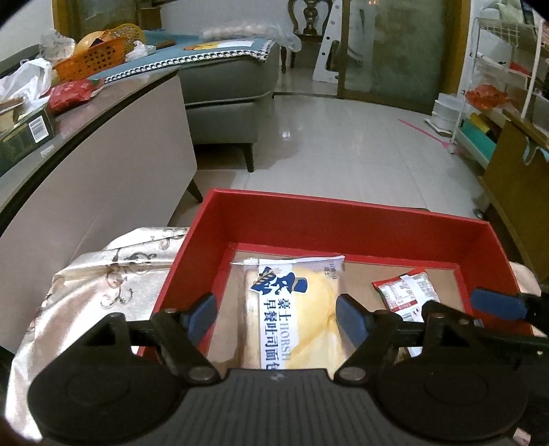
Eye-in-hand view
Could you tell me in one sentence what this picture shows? A black gripper is poised over an open red box holding a couple of packets, with a room of furniture and a tiled floor behind it.
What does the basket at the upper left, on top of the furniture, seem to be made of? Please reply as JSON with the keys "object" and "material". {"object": "basket", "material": "woven wicker or a similar woven material"}
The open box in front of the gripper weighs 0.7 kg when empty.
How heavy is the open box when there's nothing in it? The open box weighs 0.7 kg when empty.
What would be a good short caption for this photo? A robot gripper reaches toward snacks in an open box.
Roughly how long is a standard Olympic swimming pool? A standard Olympic swimming pool is 50 metres long.
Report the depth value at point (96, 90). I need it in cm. Depth: 36.2 cm.
